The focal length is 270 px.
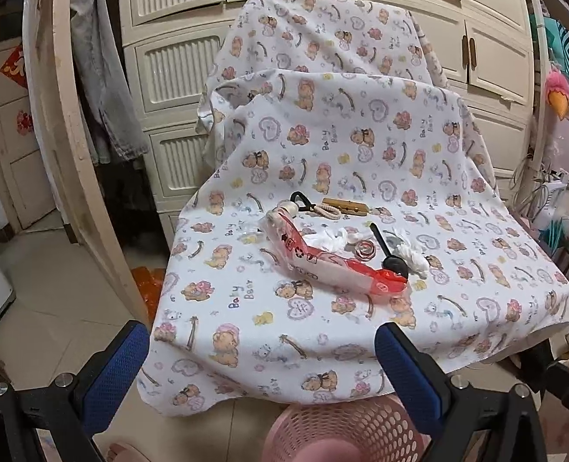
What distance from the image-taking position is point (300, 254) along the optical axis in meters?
0.246

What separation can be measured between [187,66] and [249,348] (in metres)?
0.611

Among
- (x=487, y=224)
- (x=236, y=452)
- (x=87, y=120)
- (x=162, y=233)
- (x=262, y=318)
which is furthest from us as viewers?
(x=162, y=233)

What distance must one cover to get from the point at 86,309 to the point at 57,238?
2.705 ft

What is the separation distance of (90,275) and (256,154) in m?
0.997

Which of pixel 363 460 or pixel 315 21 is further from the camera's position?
pixel 315 21

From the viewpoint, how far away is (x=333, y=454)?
0.404 metres

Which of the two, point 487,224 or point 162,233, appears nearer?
point 487,224

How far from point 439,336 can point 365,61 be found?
1.755ft

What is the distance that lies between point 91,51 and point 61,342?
891 mm

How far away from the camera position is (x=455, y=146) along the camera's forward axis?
1.212 feet

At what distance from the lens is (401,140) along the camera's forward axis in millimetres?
375

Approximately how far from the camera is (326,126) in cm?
36.7

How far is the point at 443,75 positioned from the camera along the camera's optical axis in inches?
19.18

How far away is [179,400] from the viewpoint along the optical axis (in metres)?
0.244

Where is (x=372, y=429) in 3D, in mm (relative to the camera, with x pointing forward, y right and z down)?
(369, 170, 354)

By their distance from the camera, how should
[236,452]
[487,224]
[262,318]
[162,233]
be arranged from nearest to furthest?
[262,318] → [487,224] → [236,452] → [162,233]

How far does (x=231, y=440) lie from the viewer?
0.437 meters

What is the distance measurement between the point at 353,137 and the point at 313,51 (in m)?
0.253

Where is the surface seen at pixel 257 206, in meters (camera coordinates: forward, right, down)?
(0.408, -0.041, -0.038)

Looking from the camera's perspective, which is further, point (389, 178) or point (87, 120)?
point (87, 120)

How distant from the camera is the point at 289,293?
25.5 cm

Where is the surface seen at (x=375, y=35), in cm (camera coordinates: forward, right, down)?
(44.3, 20.7, -42.5)
